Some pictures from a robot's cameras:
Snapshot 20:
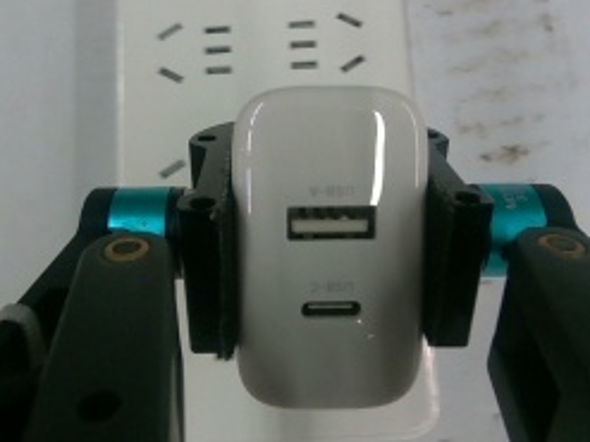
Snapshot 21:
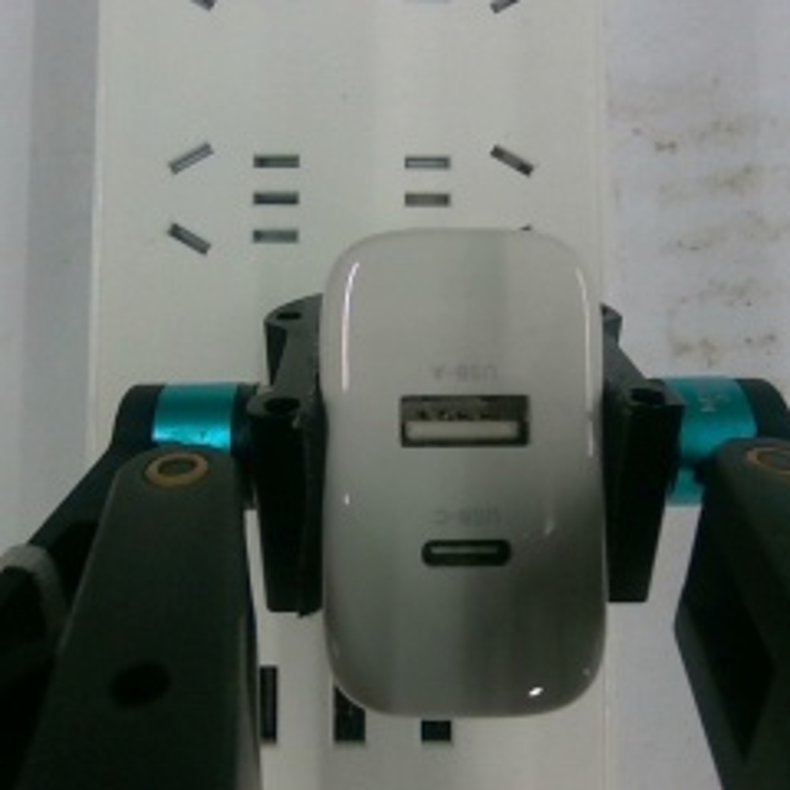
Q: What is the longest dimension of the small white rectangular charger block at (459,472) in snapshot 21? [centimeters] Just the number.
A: 6.0
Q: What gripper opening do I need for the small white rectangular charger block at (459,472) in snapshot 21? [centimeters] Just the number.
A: 3.4
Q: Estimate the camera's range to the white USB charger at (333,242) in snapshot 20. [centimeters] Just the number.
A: 9.2
